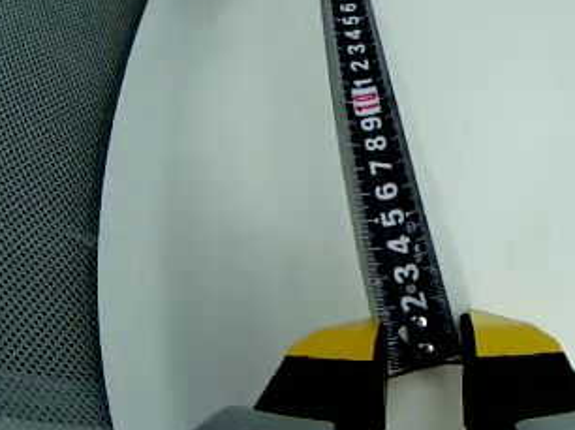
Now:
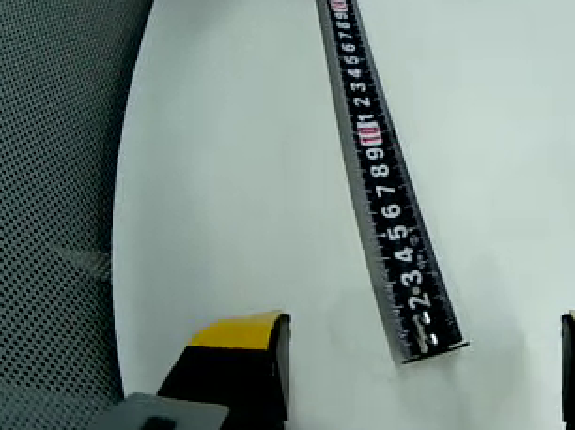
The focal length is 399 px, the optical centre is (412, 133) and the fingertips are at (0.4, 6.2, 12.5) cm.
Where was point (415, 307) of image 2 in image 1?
[408, 309]
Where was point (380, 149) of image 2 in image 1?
[377, 118]
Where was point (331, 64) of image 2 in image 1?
[327, 26]
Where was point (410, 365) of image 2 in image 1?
[398, 377]
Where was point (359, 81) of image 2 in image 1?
[358, 43]
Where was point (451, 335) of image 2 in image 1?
[449, 343]
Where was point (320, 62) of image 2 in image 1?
[316, 25]
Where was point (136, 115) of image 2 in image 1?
[130, 94]
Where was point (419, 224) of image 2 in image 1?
[418, 207]
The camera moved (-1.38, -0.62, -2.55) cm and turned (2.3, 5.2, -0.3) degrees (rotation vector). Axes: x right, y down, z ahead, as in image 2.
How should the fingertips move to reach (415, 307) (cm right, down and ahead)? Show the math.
Match in image 1: (408, 309)
Lens distortion: noticeable, but triangulation still works here
Corrected for the turn = (408, 309) rotated by (-2.3, -5.2, 0.3) degrees = (370, 329)
Parallax in x = 370 − 415 = -45 px
Pixels from centre = 370 − 412 = -42 px
Depth = (focal length × move right − pixels from centre × move ahead) / parallax = (399 × (-1.38) − (-42) × (-2.55)) / (-45) = (-550.62 − 107.1) / (-45) = -657.72 / (-45) = 14.6 cm
Right of the camera ≈ 0.1 cm
Down from the camera ≈ 6.9 cm
From the fingertips = (right, down, depth) − fingertips = (0.1, 6.9, 14.6) − (0.4, 6.2, 12.5) = (-0.3, 0.7, 2.1) cm
Would the fingertips close on that exact spot? no
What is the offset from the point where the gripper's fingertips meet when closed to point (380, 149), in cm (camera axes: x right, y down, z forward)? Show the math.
Match in image 1: (377, 118)
Lens distortion: small
Corrected for the turn = (377, 118) rotated by (-2.3, -5.2, 0.3) degrees = (340, 134)
Parallax in x = 340 − 380 = -40 px
Pixels from centre = 340 − 412 = -72 px
Depth = (focal length × move right − pixels from centre × move ahead) / parallax = (399 × (-1.38) − (-72) × (-2.55)) / (-40) = (-550.62 − 183.6) / (-40) = -734.22 / (-40) = 18.4 cm
Right of the camera = (x − centre x) × depth / focal length = (380 − 412) × 18.4 / 399 = -1.5 cm
Down from the camera = (y − centre y) × depth / focal length = (149 − 133) × 18.4 / 399 = 0.7 cm
From the fingertips = (right, down, depth) − fingertips = (-1.5, 0.7, 18.4) − (0.4, 6.2, 12.5) = (-1.9, -5.5, 5.9) cm
Would the fingertips close on that exact spot? no
